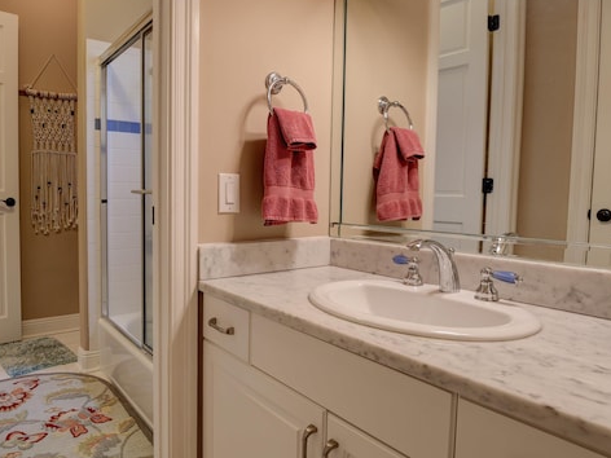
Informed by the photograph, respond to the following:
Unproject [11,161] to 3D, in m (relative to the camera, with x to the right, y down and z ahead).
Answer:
(-1.88, -0.43, 2.84)

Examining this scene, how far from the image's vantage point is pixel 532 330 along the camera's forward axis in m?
0.81

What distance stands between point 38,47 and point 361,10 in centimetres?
251

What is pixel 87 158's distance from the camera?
2.44m

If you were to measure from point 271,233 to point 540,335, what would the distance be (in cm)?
82

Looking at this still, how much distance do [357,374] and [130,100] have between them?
2.05m

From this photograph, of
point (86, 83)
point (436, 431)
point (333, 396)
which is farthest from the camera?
point (86, 83)

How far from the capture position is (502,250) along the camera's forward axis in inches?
45.4

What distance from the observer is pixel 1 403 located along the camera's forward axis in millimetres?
2110

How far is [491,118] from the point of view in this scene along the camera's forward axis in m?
1.20

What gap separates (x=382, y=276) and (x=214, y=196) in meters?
0.56

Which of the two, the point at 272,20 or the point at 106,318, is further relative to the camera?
the point at 106,318

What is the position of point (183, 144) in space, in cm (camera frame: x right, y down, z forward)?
(-33, -23, 119)

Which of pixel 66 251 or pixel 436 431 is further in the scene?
pixel 66 251

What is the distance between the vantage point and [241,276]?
1.30 metres

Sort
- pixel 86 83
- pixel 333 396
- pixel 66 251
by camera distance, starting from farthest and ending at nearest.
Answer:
pixel 66 251, pixel 86 83, pixel 333 396

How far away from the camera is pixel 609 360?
0.70m

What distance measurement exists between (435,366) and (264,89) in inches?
38.6

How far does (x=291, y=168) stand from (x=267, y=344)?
0.54 m

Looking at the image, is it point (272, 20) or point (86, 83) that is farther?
point (86, 83)

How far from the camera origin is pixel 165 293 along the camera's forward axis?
4.02 ft

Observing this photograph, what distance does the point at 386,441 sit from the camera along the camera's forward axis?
29.2 inches

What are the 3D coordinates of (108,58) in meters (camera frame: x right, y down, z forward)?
(-1.05, -0.90, 2.36)
